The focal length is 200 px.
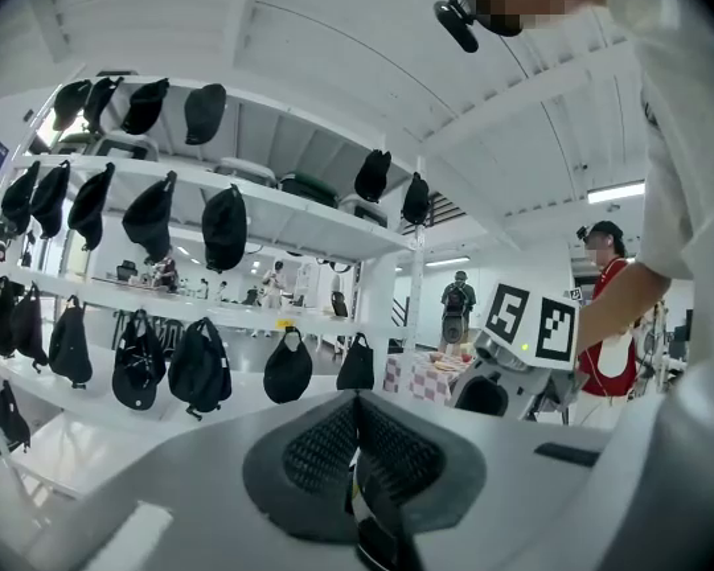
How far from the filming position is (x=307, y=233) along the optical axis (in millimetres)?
956

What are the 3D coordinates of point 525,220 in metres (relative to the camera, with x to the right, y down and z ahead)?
(2.643, -1.046, 2.538)

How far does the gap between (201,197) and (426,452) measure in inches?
37.03

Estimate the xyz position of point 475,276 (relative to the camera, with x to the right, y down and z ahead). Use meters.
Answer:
(2.603, -0.203, 4.048)

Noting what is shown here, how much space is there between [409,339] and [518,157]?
238.8 cm

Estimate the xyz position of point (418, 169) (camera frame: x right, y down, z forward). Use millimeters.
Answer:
(346, -651, 1015)

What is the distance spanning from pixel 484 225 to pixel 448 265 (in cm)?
193.0

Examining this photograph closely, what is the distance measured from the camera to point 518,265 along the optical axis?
336.5cm

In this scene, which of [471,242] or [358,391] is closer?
[358,391]

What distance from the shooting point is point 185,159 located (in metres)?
0.880

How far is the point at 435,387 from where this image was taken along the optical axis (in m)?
1.090

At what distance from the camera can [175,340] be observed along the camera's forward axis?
5.362ft

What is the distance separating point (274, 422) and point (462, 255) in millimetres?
4948

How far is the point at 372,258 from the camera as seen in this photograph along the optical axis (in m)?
1.302

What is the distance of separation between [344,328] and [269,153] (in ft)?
3.332

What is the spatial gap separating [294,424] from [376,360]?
134.5 cm

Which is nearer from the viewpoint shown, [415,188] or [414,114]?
[415,188]

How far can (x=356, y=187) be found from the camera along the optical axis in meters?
0.836

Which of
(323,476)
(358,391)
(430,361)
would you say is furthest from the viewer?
(430,361)

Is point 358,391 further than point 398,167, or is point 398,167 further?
point 398,167

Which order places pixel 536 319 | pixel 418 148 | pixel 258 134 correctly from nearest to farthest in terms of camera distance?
pixel 536 319, pixel 258 134, pixel 418 148

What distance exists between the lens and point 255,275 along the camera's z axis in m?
4.630

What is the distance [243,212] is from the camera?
0.531 metres
